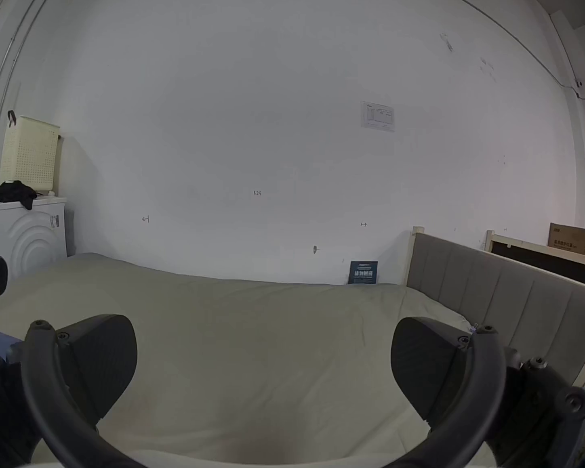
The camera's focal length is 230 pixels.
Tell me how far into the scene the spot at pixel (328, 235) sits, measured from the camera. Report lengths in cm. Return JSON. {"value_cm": 126.0}
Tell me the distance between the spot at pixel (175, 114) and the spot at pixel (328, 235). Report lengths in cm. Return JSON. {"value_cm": 110.4}
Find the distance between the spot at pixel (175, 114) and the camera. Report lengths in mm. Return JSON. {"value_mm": 1049}
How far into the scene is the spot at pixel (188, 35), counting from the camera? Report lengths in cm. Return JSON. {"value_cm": 95.3}
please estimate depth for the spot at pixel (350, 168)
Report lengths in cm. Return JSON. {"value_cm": 121.3}
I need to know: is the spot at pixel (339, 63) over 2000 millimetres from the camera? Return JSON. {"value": false}
